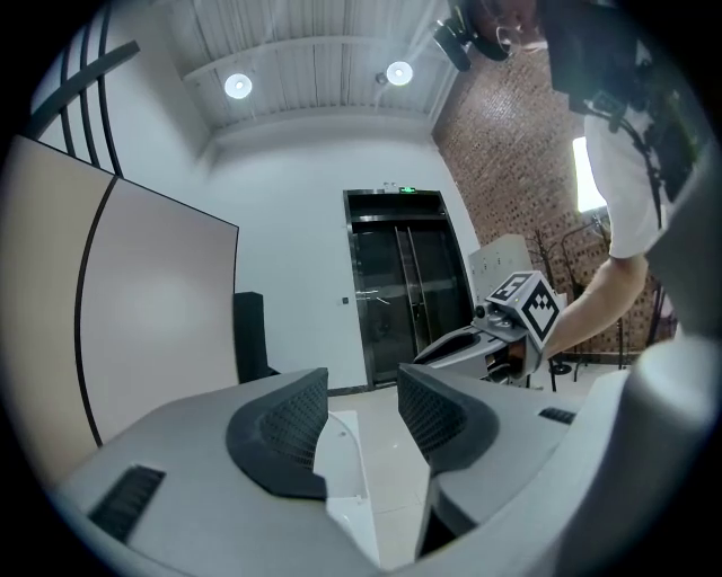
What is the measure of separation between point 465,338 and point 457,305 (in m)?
2.96

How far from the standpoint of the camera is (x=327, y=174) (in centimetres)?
283.7

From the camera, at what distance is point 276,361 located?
214.6 centimetres

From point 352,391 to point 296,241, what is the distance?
2.39 metres

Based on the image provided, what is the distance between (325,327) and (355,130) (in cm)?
435.9

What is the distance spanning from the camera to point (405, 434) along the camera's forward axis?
1150 millimetres

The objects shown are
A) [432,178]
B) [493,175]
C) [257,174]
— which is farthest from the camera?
[432,178]

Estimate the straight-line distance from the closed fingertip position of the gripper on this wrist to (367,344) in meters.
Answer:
2.36

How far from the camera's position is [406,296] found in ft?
8.76

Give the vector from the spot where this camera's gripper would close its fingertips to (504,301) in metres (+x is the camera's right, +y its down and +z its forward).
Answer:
(0.164, -0.033, 0.060)

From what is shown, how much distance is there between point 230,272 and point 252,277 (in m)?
1.56

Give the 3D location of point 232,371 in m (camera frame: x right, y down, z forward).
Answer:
(-0.815, 0.547, 0.851)

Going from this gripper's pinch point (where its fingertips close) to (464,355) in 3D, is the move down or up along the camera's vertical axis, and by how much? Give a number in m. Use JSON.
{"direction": "down", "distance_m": 0.025}

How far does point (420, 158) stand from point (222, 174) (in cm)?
432.3

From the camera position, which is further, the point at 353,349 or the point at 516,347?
the point at 353,349

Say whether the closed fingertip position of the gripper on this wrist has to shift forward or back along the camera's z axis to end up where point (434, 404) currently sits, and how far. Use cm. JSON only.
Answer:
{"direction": "back", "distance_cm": 3.6}

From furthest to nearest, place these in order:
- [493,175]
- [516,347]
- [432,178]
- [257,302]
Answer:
[432,178] → [493,175] → [257,302] → [516,347]

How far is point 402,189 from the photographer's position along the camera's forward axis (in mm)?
2880

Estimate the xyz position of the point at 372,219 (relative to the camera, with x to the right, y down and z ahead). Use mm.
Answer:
(170, -1092, 2721)

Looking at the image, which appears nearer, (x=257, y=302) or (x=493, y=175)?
(x=257, y=302)

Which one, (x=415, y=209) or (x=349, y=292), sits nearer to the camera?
(x=349, y=292)

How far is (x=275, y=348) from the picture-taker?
217.8 cm

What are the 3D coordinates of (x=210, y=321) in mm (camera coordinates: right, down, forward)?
(-898, 220, 797)

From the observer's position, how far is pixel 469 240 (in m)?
2.84

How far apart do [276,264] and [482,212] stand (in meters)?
3.63

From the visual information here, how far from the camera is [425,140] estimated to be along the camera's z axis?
3.40m

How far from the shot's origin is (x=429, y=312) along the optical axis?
2661 millimetres
